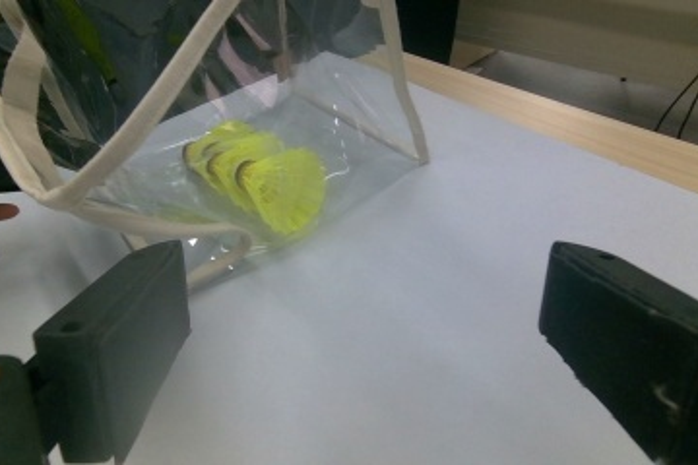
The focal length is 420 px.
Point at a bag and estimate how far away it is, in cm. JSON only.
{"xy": [196, 121], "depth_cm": 48.2}
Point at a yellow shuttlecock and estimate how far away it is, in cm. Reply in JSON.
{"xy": [282, 179], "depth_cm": 31.8}
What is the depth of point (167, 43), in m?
0.38
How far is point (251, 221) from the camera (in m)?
0.34
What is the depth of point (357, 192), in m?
0.35
